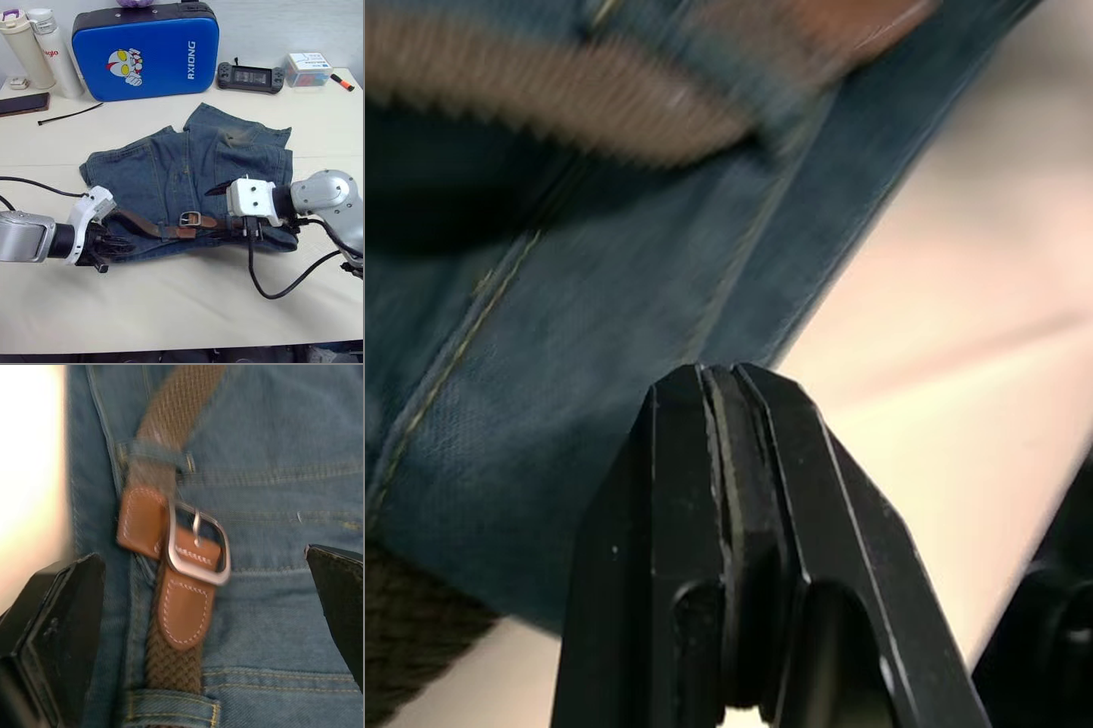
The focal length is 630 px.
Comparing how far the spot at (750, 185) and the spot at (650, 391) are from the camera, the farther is the spot at (750, 185).
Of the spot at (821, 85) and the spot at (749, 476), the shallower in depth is the spot at (749, 476).
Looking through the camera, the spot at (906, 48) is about 13.6 centimeters away.
